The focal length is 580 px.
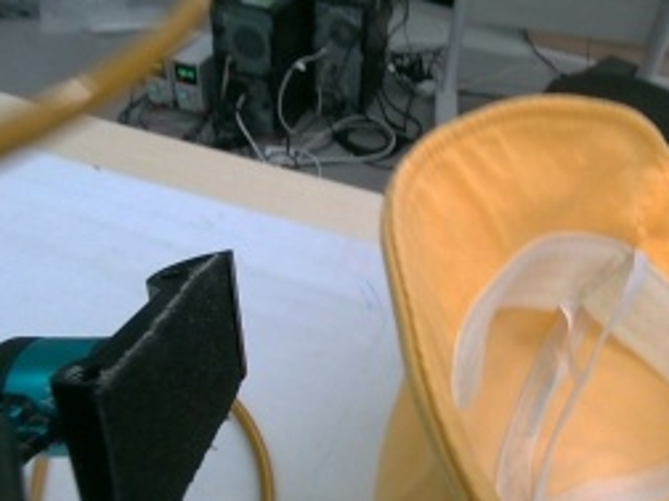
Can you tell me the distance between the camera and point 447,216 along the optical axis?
0.145 metres

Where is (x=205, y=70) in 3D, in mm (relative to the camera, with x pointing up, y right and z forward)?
(488, -340, 1623)

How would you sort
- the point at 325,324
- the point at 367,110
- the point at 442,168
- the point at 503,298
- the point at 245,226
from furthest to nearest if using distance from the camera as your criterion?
the point at 367,110 → the point at 245,226 → the point at 325,324 → the point at 503,298 → the point at 442,168

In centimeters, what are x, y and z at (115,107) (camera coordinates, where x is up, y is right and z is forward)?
(41.4, -62.3, 176.7)

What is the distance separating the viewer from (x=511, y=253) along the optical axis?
0.546 feet

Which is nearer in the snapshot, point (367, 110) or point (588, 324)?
point (588, 324)

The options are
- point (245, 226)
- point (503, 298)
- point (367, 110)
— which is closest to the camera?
point (503, 298)

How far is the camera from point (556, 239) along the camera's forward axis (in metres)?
0.182

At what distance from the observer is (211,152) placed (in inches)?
16.57

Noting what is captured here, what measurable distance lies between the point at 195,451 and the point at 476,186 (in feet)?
0.330

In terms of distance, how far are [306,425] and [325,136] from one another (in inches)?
58.68

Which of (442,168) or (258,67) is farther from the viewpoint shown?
(258,67)

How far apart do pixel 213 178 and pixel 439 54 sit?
1.836 metres

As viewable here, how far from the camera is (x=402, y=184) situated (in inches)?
5.04

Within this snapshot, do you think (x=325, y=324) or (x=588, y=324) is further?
(x=325, y=324)

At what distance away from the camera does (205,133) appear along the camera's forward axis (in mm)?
1652

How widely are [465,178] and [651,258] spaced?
0.364ft

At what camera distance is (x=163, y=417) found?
0.078 metres

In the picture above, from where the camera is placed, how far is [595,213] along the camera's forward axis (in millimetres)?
192

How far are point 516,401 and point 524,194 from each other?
98 millimetres

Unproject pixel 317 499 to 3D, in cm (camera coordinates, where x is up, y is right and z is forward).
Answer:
(-9.1, -0.6, 21.1)

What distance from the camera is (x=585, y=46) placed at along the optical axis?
2225 millimetres

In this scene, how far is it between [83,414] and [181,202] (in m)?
0.287
